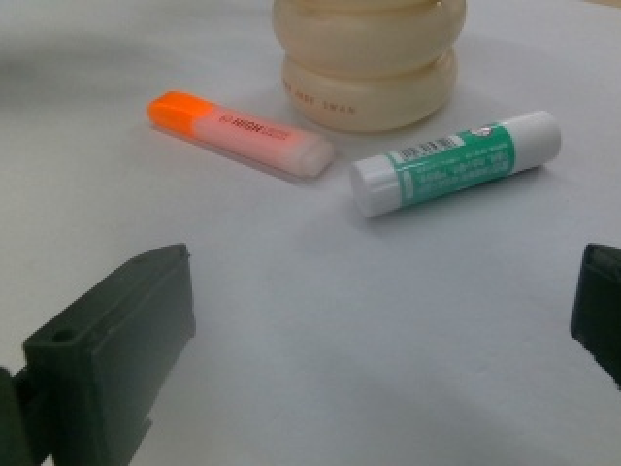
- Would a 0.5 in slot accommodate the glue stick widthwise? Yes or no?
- No.
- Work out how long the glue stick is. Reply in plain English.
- I'd guess 3.9 in.
